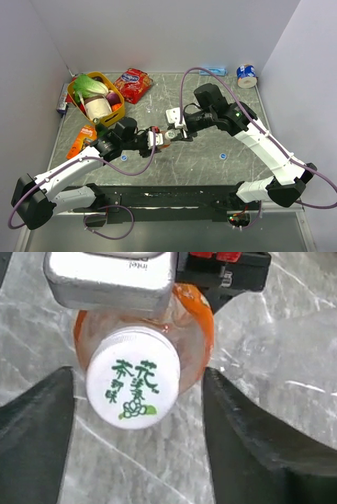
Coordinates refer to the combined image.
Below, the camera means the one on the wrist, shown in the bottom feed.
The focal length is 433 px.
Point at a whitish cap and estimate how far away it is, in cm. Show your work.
Position in the image: (131, 378)
Endpoints: (133, 324), (133, 428)
Size in the image = 428 − 324 = 104 px
Physical size ≈ 3.4 cm
Depth = focal length × physical size ÷ size in the image = 433 × 3.4 ÷ 104 = 14.2 cm
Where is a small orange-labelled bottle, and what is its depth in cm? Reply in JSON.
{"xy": [196, 331], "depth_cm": 17.5}
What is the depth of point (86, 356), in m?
0.17
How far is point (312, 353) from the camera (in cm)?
36.8
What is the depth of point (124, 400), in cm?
13.7
